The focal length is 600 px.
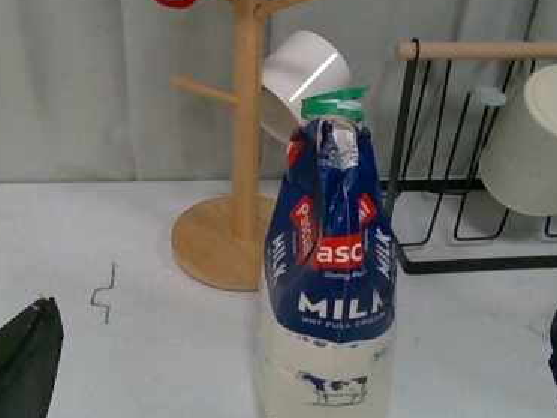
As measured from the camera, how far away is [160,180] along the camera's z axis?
0.60m

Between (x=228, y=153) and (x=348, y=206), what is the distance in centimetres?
34.8

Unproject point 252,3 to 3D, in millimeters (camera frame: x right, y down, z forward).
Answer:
(-18, -139, 398)

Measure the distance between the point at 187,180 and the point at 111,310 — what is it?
0.19 meters

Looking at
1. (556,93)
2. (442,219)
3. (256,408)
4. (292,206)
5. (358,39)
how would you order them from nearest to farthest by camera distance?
(292,206)
(256,408)
(556,93)
(358,39)
(442,219)

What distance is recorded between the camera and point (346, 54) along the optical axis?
52.5 cm

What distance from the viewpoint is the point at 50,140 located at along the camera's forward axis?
1.811 ft

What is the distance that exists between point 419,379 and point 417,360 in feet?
0.06

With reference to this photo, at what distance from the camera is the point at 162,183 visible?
604 millimetres

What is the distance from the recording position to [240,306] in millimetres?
467

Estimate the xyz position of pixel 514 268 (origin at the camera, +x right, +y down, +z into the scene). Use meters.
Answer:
(0.201, 0.051, 0.525)

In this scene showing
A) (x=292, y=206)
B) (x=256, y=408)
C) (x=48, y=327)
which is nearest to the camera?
(x=48, y=327)

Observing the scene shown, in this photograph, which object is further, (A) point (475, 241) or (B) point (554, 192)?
(A) point (475, 241)

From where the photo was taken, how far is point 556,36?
546mm

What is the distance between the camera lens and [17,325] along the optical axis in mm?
87

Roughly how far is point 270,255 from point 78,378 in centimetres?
17.2

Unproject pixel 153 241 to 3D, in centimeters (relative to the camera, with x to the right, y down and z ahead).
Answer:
(-11.1, 2.9, 52.6)

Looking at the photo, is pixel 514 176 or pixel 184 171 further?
pixel 184 171

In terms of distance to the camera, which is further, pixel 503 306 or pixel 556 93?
pixel 503 306

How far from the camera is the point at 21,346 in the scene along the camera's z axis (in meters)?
0.08

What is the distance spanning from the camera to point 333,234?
25.7 cm

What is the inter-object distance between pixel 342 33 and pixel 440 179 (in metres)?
0.19

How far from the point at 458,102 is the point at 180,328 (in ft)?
1.07
